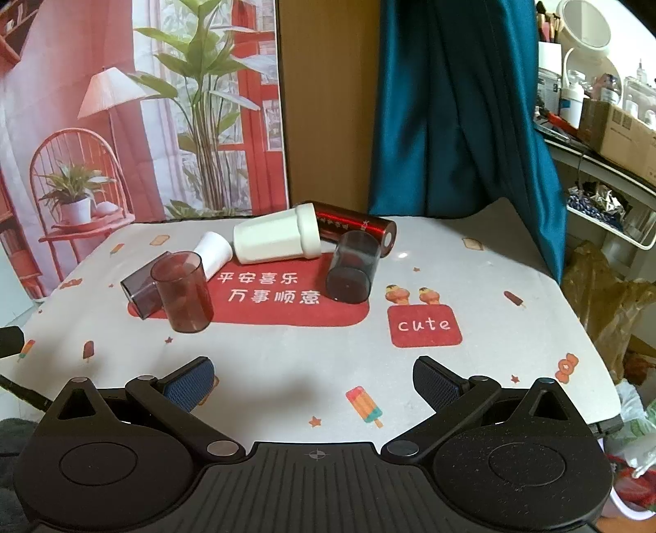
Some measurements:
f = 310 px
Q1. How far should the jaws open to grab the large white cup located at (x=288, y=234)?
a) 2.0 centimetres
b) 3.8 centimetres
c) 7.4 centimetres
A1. c

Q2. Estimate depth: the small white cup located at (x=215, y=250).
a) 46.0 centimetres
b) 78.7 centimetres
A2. a

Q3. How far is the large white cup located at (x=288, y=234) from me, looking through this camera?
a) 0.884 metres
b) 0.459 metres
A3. b

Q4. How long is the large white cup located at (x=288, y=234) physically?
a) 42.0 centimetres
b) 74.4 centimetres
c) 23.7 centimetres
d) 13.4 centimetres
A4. d

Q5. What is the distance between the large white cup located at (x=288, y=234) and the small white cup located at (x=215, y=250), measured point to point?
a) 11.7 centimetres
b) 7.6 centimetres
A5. a

